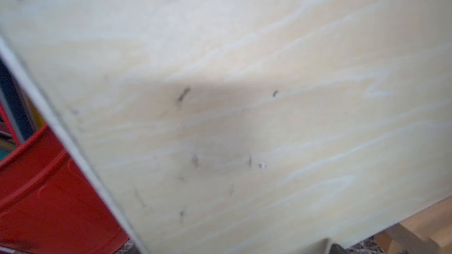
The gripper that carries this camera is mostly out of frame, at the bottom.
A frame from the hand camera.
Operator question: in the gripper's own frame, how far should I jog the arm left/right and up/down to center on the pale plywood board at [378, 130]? right: 5.8 cm and up: 6.0 cm
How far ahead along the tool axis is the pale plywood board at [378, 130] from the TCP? around 0.8 cm
